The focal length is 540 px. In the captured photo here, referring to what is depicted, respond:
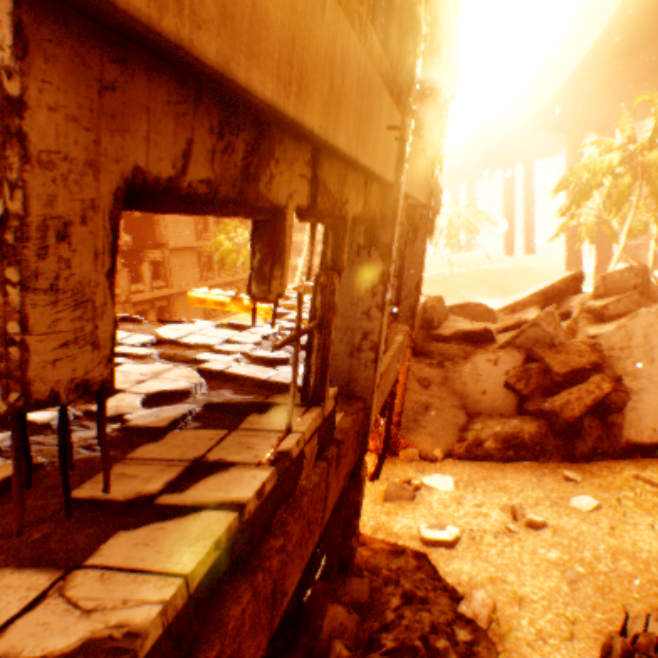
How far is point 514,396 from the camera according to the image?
11.8 m

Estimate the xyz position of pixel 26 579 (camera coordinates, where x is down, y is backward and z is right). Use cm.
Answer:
(106, -227, -128)

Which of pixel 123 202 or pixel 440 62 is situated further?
pixel 440 62

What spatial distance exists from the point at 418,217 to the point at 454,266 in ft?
227

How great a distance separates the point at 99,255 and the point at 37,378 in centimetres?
35

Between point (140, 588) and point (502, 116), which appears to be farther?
point (502, 116)

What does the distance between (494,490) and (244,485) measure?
25.5 ft

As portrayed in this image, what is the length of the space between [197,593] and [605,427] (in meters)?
10.8

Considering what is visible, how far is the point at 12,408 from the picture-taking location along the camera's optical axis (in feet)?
3.94

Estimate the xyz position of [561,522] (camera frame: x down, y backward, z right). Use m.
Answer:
(3.05, -8.39, 3.65)

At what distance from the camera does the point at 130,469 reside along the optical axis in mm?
3370

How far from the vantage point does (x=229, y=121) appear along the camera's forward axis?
2039 mm

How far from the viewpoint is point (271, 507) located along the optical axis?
10.4 feet

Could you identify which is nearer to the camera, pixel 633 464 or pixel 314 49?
pixel 314 49

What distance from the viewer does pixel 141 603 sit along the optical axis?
207 cm

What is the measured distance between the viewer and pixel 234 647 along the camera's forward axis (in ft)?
8.67

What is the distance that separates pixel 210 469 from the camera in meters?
3.40

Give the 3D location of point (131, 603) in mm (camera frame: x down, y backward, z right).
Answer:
(1062, -2067, -763)

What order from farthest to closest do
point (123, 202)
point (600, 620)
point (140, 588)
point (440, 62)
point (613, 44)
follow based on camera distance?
point (613, 44) → point (440, 62) → point (600, 620) → point (140, 588) → point (123, 202)

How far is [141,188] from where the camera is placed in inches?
60.3

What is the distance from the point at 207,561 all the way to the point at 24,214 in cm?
181

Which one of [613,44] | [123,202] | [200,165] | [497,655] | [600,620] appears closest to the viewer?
[123,202]

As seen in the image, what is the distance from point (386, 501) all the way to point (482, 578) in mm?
2463
